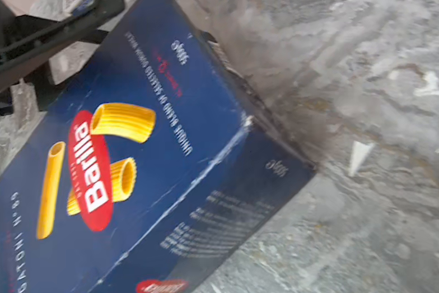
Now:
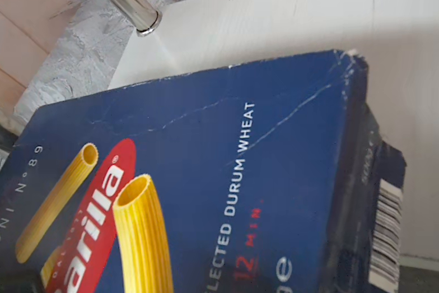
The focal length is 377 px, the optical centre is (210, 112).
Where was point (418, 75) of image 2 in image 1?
out of view
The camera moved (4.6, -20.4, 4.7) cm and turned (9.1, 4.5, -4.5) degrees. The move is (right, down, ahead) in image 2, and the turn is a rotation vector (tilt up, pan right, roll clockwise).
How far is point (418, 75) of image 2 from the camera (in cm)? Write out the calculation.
In image 1: out of view, so can't triangulate
Depth ≈ 20.3 cm
